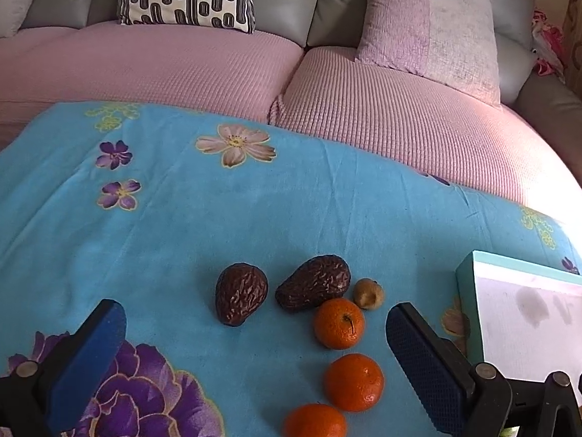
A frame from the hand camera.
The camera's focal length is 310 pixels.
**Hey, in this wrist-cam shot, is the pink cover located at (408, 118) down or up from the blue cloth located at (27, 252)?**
up

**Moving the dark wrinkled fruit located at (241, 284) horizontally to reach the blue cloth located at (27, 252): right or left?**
left

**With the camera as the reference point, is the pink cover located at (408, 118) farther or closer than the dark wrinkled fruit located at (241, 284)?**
farther

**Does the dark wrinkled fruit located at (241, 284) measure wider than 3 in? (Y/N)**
N.

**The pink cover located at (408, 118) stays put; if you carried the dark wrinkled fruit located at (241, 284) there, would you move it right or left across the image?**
right

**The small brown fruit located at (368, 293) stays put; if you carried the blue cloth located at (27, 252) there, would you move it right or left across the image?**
right

